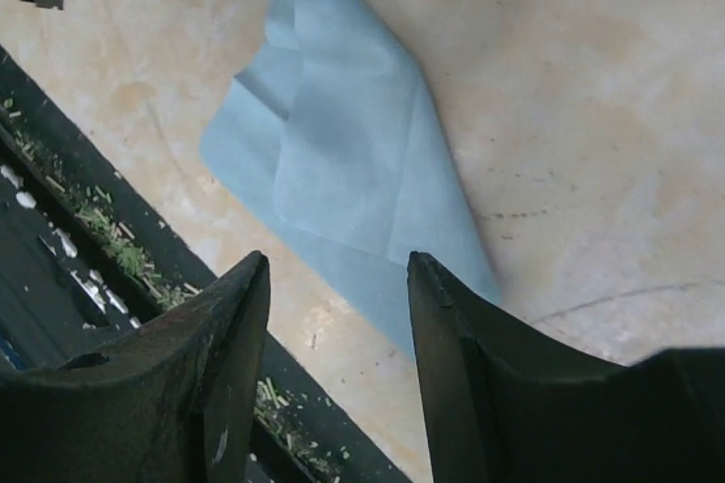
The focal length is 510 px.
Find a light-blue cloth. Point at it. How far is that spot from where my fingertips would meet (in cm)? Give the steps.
Where the fingertips would meet: at (341, 262), depth ≈ 14.9 cm
Light-blue cloth: at (323, 139), depth ≈ 20.3 cm
Ahead = object depth - fingertip depth = 20.3 - 14.9 = 5.4 cm
Right of the fingertips ≈ -0.8 cm
Down from the fingertips ≈ -4.1 cm
Distance = √(ahead² + right² + down²) = √(5.4² + (-0.8)² + (-4.1)²) = 6.8 cm
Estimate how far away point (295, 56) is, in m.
0.207
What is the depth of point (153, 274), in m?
0.244
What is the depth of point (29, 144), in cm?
26.6
